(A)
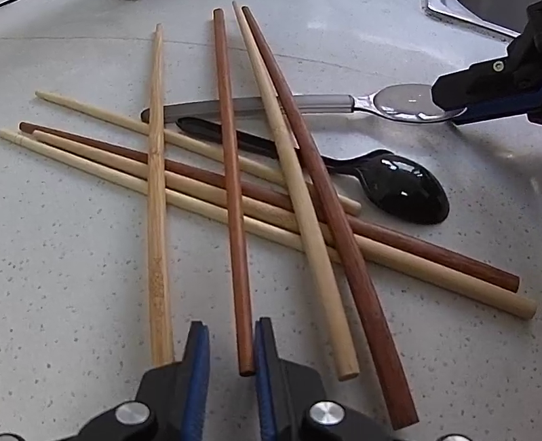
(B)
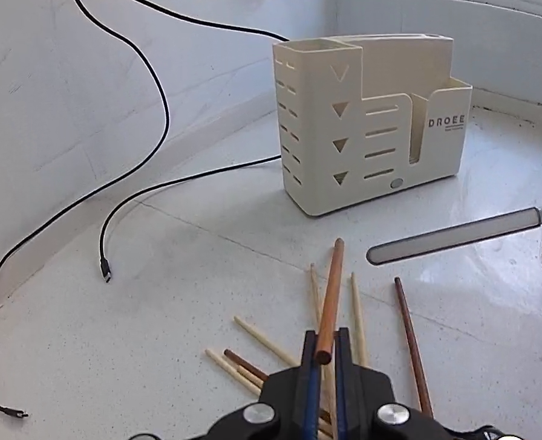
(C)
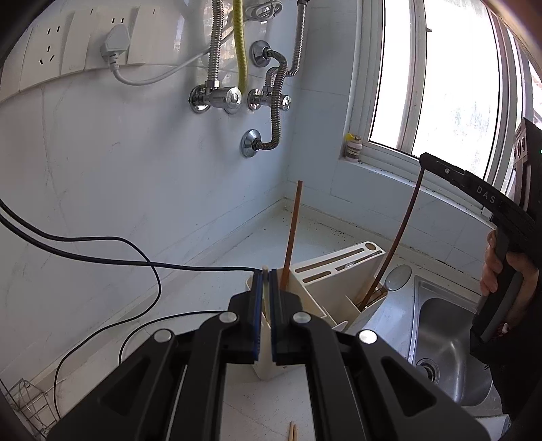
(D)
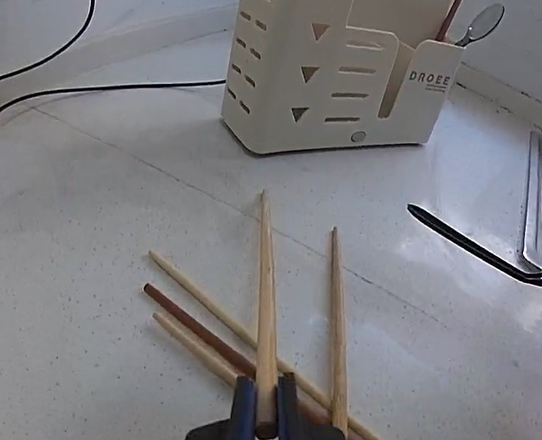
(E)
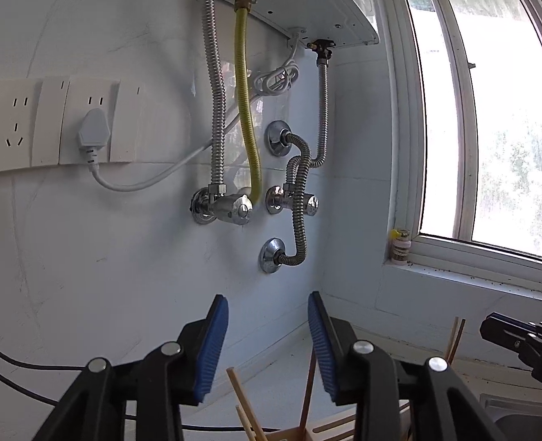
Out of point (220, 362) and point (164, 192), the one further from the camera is point (220, 362).
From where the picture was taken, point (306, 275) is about 56.0 centimeters away.
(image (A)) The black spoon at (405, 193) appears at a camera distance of 15.8 centimeters.
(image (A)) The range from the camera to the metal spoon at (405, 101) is 20.6 centimeters.
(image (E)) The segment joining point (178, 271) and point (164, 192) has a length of 10.3 centimeters.
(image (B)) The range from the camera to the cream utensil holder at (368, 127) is 33.7 centimeters.
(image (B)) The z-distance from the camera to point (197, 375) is 24.9 centimeters.
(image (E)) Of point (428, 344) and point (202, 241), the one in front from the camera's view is point (202, 241).
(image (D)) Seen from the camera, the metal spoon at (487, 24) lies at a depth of 37.1 centimeters.
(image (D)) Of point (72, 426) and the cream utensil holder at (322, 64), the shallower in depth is point (72, 426).
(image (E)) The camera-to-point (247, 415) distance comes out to 15.7 centimeters.
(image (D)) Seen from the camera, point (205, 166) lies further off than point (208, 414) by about 15.5 centimeters.
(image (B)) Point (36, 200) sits 36.7 centimeters from the camera.
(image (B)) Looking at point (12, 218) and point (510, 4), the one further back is point (510, 4).
